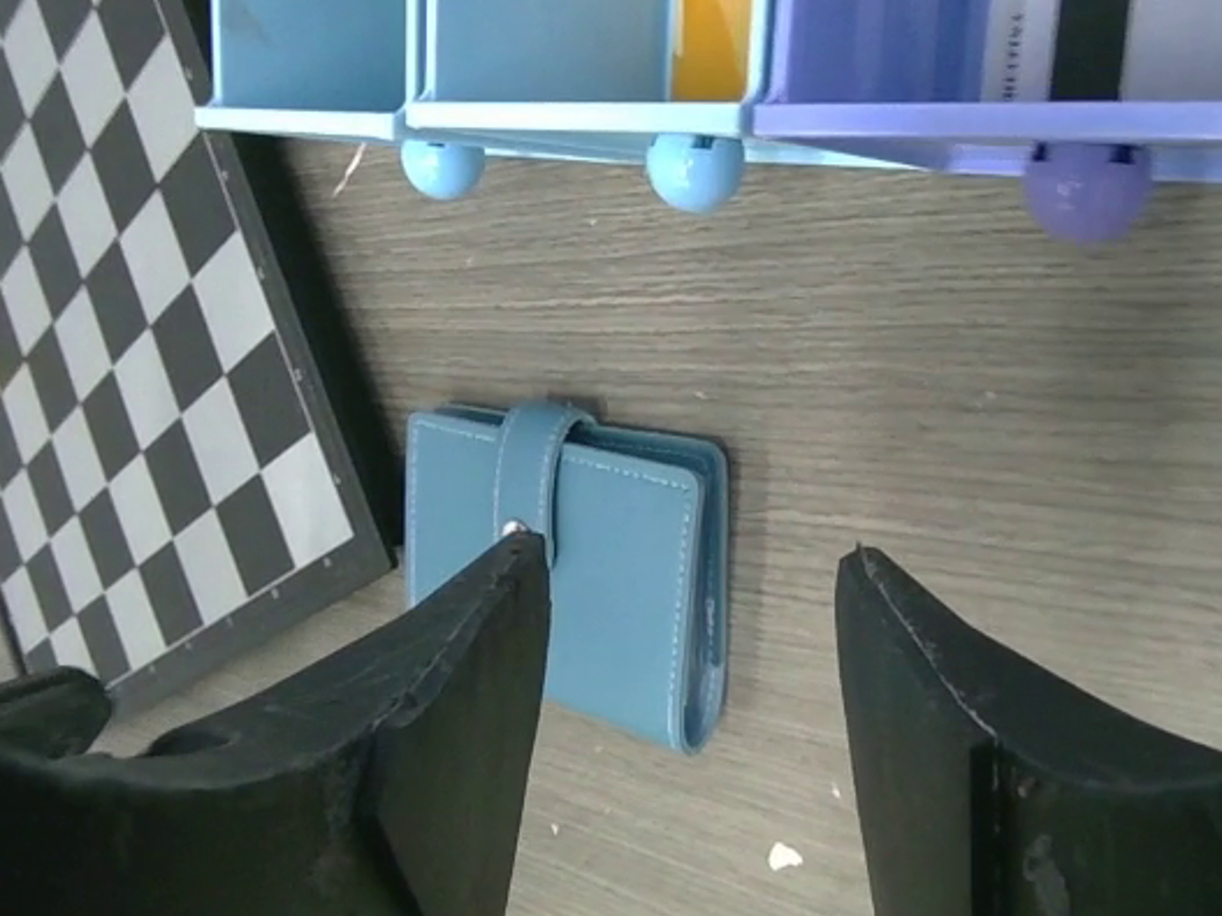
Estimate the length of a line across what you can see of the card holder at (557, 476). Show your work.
True size ≈ 7.9 cm
Edge pixels: (566, 406), (566, 706)
Size in the image = 706 − 406 = 300 px
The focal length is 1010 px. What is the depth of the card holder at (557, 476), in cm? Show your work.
Distance from the camera = focal length × true size ÷ size in the image = 1010 × 7.9 ÷ 300 = 26.6 cm
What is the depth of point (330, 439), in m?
0.308
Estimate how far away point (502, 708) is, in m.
0.112
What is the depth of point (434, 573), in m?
0.292
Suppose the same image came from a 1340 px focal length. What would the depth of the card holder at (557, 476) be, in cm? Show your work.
Distance from the camera = focal length × true size ÷ size in the image = 1340 × 7.9 ÷ 300 = 35.3 cm
